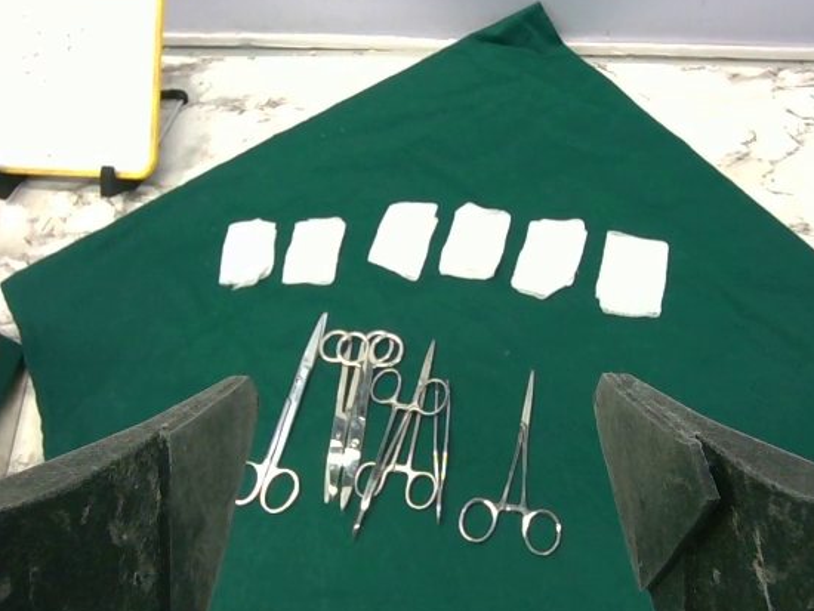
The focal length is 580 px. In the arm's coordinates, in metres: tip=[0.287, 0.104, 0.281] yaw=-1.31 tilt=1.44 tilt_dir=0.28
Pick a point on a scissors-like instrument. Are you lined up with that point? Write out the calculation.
Scissors-like instrument: pixel (361, 352)
Going straight down, the gripper lands at: (507, 556)
Offset right in the picture ≈ -0.104 m
Offset up in the picture ≈ 0.155 m
Picture right, in the arm's axes = (cos(yaw), sin(yaw)) = (cos(-1.31), sin(-1.31)) = (0.258, -0.966)
Picture up, in the arm's axes = (-sin(yaw), cos(yaw)) = (0.966, 0.258)
Move = offset right × picture right + offset up × picture up = -0.104 × (0.258, -0.966) + 0.155 × (0.966, 0.258) = (0.123, 0.140) m
Goal = tip + move = (0.287, 0.104) + (0.123, 0.140) = (0.410, 0.244) m
Distance to move = √(0.123² + 0.140²) = 0.186 m
Lined up (within 0.02 m)? 0.186 ≥ 0.02, so no
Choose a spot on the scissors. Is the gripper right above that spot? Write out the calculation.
Scissors: pixel (265, 471)
Going straight down, the gripper lands at: (507, 556)
Offset right in the picture ≈ -0.172 m
Offset up in the picture ≈ 0.066 m
Picture right, in the arm's axes = (cos(yaw), sin(yaw)) = (cos(-1.31), sin(-1.31)) = (0.258, -0.966)
Picture up, in the arm's axes = (-sin(yaw), cos(yaw)) = (0.966, 0.258)
Move = offset right × picture right + offset up × picture up = -0.172 × (0.258, -0.966) + 0.066 × (0.966, 0.258) = (0.019, 0.183) m
Goal = tip + move = (0.287, 0.104) + (0.019, 0.183) = (0.306, 0.287) m
Distance to move = √(0.019² + 0.183²) = 0.184 m
Lined up (within 0.02 m)? 0.184 ≥ 0.02, so no
